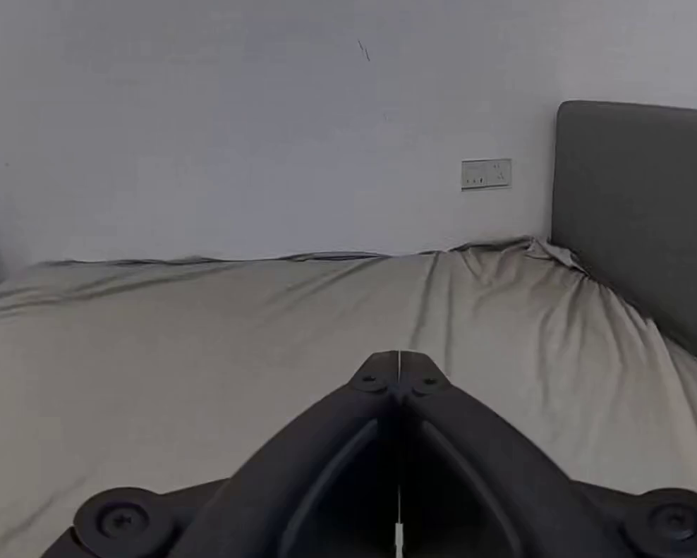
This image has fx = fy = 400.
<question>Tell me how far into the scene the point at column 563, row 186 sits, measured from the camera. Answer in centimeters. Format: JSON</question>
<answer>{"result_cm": 114.7}</answer>
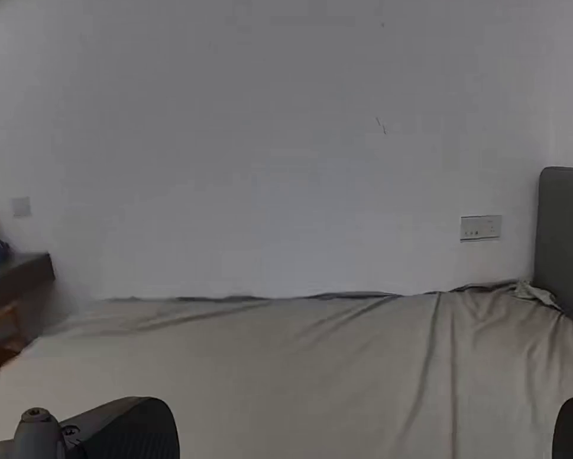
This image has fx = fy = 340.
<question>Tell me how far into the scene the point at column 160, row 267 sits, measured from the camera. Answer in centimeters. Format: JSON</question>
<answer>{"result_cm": 137.6}</answer>
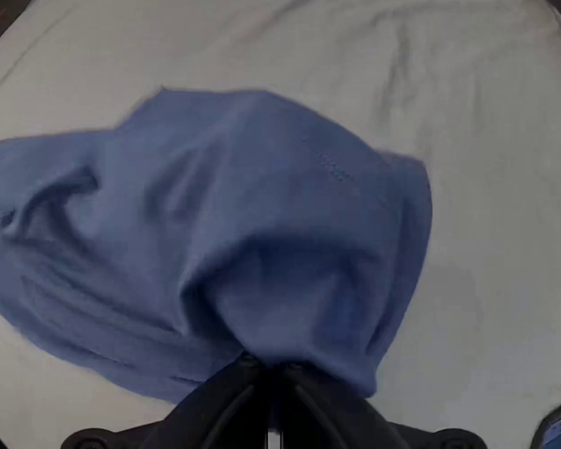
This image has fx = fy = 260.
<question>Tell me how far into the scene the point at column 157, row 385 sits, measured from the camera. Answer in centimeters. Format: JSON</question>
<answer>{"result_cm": 12.0}</answer>
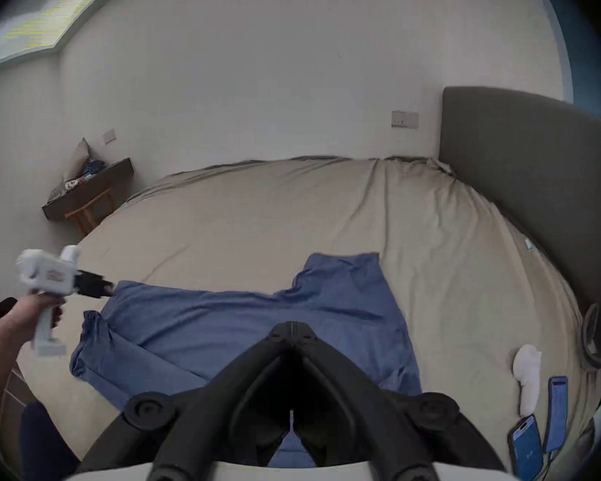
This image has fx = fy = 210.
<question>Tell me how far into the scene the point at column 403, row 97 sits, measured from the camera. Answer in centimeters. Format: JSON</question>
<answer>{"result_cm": 91.4}</answer>
